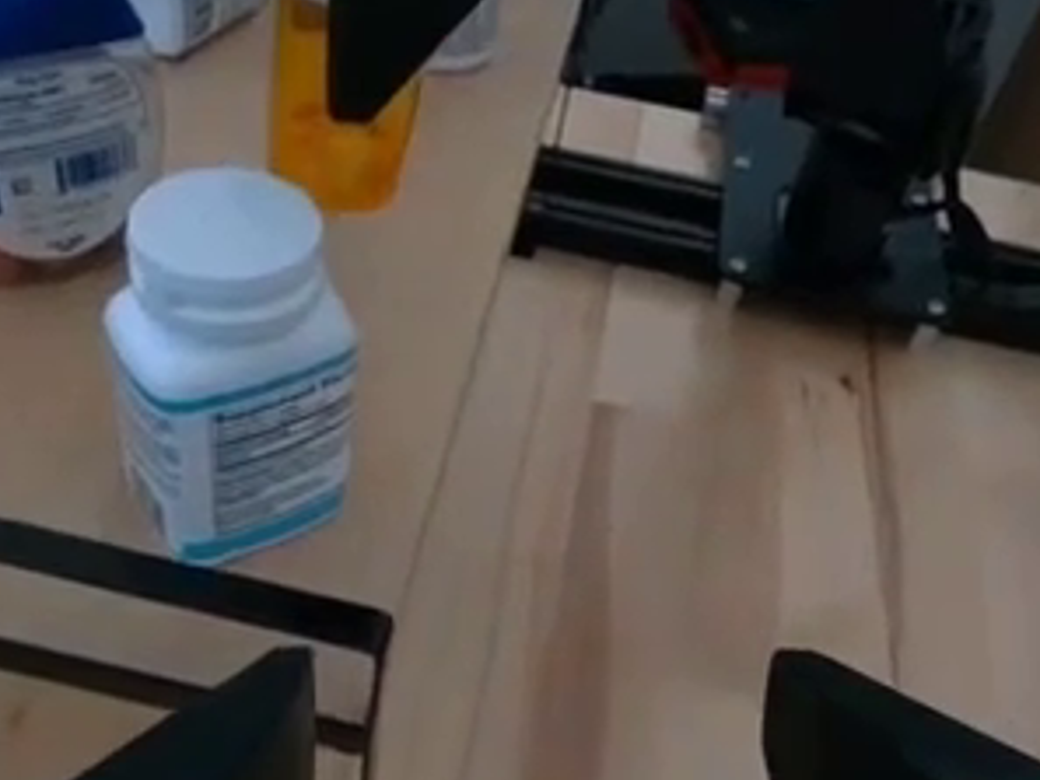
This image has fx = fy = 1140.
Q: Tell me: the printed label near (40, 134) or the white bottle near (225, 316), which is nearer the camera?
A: the white bottle
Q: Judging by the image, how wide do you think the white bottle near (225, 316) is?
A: ~5.0 cm
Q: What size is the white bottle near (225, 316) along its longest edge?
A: ~8.7 cm
